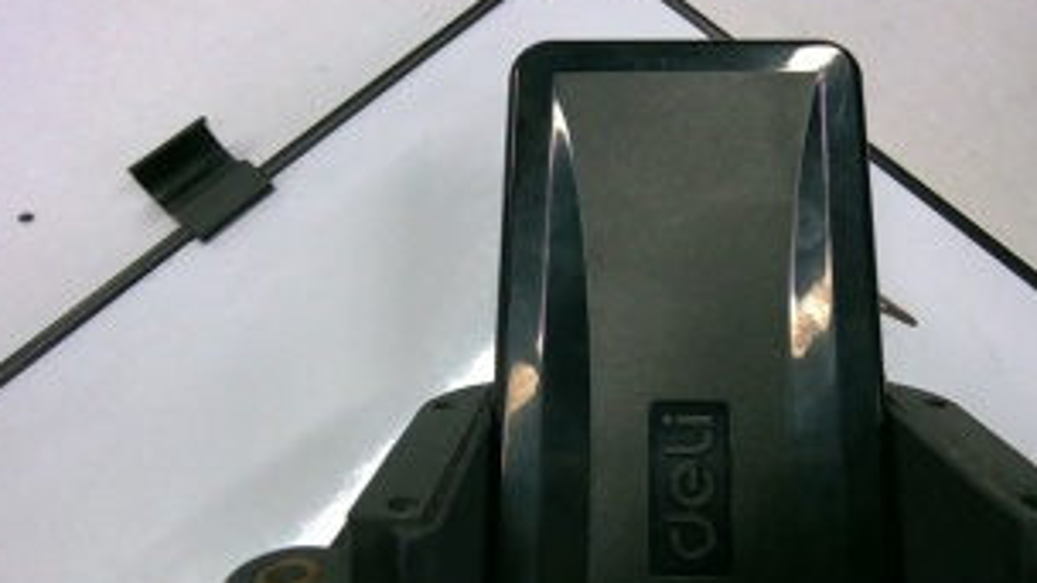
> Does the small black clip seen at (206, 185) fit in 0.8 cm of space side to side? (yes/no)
no
